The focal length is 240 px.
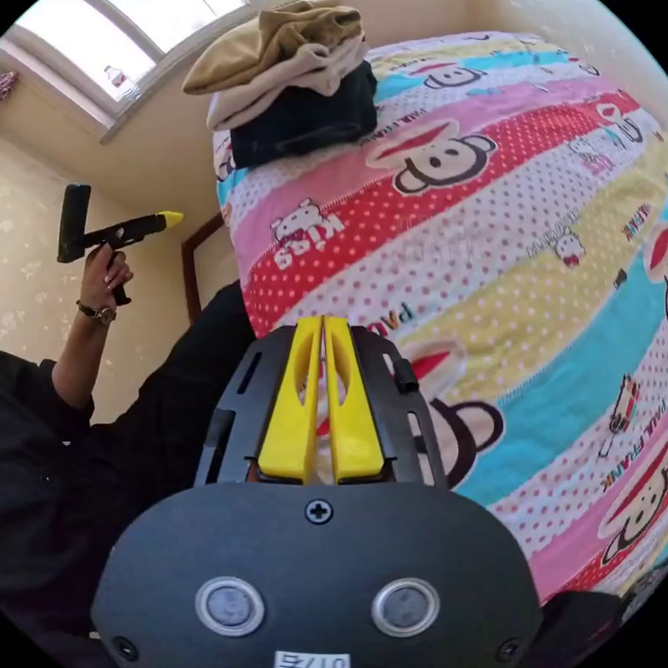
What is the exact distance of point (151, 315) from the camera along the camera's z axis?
0.845 metres

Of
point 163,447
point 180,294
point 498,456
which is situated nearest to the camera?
point 498,456

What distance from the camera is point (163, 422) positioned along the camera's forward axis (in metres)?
0.263

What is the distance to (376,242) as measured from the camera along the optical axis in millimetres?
247

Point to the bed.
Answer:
[558,267]

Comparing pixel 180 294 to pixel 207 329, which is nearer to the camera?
pixel 207 329

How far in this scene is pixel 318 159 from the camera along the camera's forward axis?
319 millimetres

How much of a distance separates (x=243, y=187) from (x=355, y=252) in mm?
260

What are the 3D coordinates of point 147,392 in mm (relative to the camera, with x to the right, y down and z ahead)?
(-279, 90, 288)

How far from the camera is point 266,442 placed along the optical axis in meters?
0.064

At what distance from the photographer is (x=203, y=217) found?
1.125m

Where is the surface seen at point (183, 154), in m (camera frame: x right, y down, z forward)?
(-0.652, -0.791, 0.744)

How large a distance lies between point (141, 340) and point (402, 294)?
99.0 centimetres

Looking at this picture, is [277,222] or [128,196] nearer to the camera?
[277,222]

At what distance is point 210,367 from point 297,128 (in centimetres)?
36.8

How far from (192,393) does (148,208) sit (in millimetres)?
1218

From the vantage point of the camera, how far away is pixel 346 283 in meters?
0.246

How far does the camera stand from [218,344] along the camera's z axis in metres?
0.295
